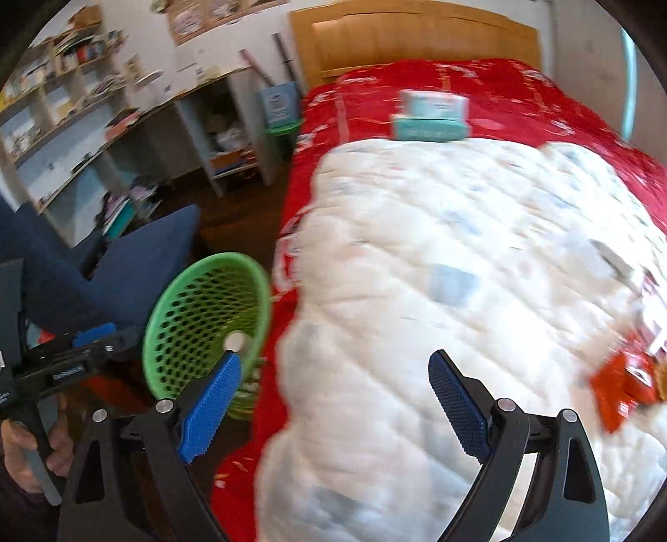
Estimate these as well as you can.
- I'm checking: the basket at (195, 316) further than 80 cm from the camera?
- No
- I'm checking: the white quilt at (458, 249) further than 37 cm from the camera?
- No
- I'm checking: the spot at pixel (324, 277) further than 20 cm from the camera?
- Yes
